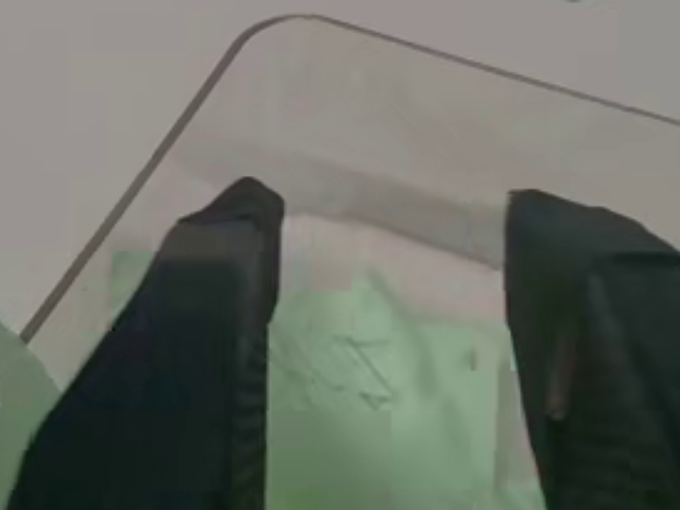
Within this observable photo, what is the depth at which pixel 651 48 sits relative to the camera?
10.81 inches

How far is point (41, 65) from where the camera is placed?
10.30 inches

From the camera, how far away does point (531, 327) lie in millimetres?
87

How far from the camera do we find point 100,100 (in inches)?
9.94

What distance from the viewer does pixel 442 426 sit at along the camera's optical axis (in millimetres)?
192

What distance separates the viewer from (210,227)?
0.264 ft

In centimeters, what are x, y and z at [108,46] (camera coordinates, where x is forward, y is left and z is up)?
(26.6, 6.4, 5.8)

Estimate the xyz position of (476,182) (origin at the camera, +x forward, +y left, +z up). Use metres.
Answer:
(0.240, -0.033, 0.018)

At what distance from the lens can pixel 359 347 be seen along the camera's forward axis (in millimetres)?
201

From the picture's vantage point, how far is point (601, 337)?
0.07 metres

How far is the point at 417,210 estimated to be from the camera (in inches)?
9.28
